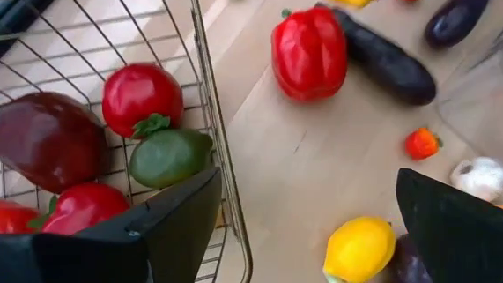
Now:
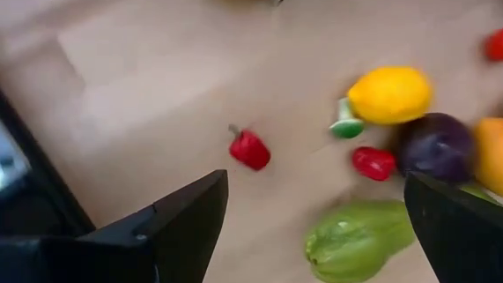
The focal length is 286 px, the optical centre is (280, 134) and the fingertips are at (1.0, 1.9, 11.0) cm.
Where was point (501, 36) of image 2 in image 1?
[413, 141]
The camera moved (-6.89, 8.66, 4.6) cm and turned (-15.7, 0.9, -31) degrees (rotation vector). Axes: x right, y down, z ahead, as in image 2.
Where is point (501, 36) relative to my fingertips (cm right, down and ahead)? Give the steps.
Same point in image 1: (413, 141)
Lens distortion: small
Without the rotation = (413, 141) rotated by (15.7, -0.9, 31) degrees = (406, 132)
Parallax in y = 132 - 36 = 96 px
Pixels from centre = 132 - 134 = -2 px
Depth = (focal length * move down - pixels from centre * move ahead) / parallax = (286 * 8.66 - (-2) * 4.6) / 96 = (2476.76 - (-9.2)) / 96 = 2485.96 / 96 = 25.9 cm
Right of the camera ≈ 20.3 cm
Down from the camera ≈ -9.0 cm
Offset = (right, down, depth) - fingertips = (20.3, -9.0, 25.9) - (1.0, 1.9, 11.0) = (19.3, -10.9, 14.9) cm
Between the fingers? no
